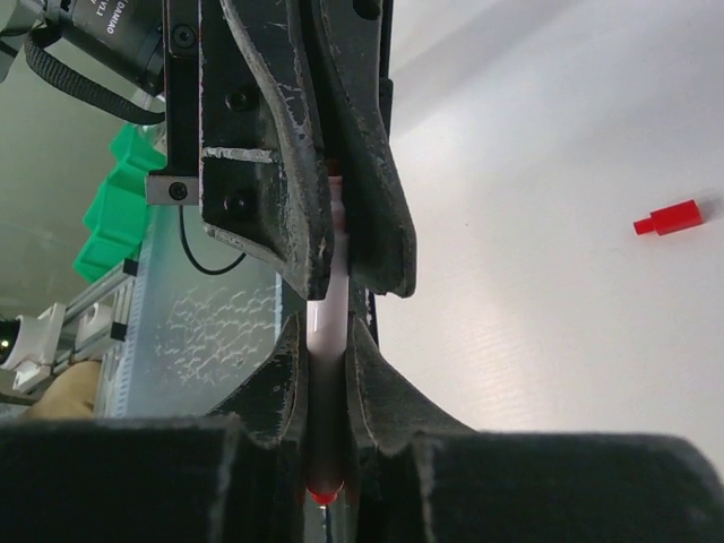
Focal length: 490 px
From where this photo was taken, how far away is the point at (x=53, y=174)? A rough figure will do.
approx. 190 centimeters

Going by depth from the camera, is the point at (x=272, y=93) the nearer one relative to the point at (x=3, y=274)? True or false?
true

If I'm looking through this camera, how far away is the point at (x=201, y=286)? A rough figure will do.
approx. 66 centimeters

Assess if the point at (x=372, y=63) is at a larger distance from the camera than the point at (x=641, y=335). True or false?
false

